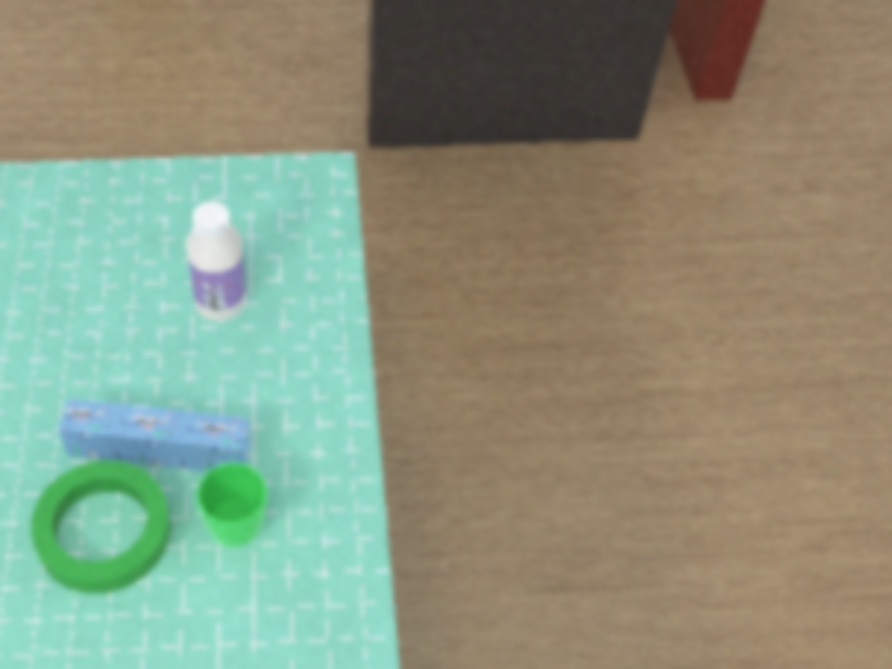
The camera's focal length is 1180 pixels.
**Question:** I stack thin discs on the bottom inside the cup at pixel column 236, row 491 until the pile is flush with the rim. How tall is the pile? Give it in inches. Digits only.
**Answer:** 2

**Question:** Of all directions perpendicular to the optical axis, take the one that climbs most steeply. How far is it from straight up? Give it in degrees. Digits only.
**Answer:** 52

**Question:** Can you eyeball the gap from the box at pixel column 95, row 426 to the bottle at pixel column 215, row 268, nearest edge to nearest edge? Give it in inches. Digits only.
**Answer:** 5

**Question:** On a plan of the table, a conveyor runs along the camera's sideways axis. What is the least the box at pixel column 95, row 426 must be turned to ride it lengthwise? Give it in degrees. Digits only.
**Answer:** 4

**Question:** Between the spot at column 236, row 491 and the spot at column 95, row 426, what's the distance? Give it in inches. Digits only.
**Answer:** 5

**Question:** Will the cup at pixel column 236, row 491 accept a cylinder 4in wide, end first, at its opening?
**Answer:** No

